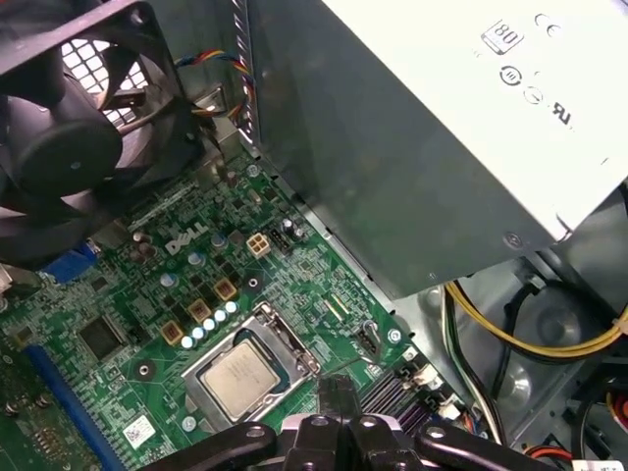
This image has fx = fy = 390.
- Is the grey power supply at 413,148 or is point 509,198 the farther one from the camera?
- The grey power supply at 413,148 is the farther one.
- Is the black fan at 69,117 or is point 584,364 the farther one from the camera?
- Point 584,364 is the farther one.
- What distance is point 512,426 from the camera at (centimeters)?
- Estimated at 22.8cm.
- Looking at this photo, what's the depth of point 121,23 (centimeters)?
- Roughly 10.4cm.
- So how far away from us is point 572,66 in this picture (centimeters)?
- Around 11.1cm.
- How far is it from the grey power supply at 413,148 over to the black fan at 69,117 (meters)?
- Best guess: 0.112m.
